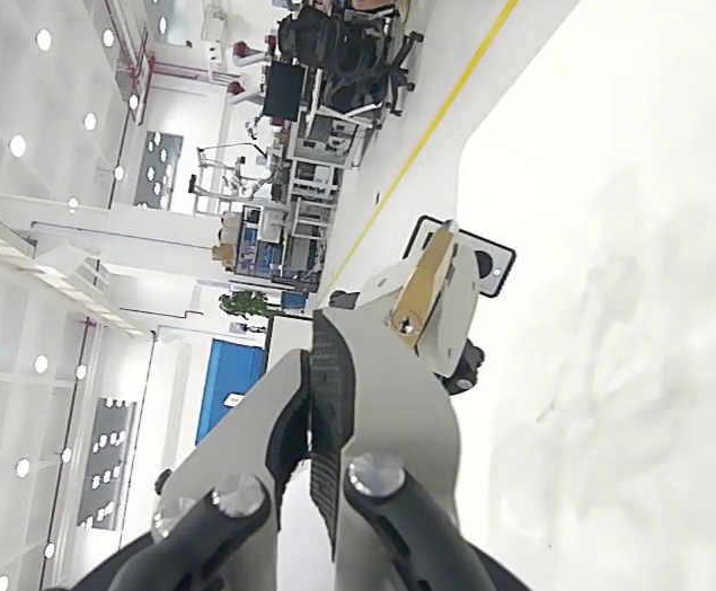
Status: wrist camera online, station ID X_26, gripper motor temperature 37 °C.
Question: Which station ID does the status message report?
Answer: The station ID is X_26.

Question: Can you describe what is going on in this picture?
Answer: A grey gripper with dark joints is in the foreground beside a large white surface, with a gold-coloured piece and a black-edged object just beyond its jaws. Behind it is a bright indoor workspace with desks, equipment and office chairs, and the view is turned on its side. A yellow line runs along the pale floor.

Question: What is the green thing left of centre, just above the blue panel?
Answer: Plant

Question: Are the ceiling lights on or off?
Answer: They are on.

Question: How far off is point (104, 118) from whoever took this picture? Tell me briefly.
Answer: It's 5.80 m away.

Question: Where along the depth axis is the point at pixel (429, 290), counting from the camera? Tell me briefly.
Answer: I'd estimate 0.22 m.

